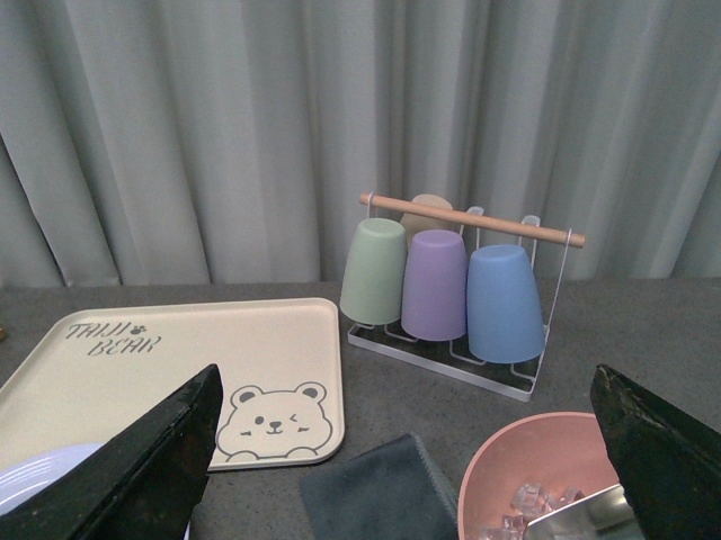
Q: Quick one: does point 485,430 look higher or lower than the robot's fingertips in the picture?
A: In the picture, point 485,430 appears lower than the robot's fingertips.
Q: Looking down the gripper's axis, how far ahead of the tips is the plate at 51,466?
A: Something like 17.5 centimetres.
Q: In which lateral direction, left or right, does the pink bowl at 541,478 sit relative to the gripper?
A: Right.
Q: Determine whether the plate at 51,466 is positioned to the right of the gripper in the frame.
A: No.
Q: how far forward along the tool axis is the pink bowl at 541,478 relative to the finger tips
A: That'd be 15.3 centimetres.
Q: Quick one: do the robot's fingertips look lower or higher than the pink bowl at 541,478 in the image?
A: In the image, the robot's fingertips appear higher than the pink bowl at 541,478.
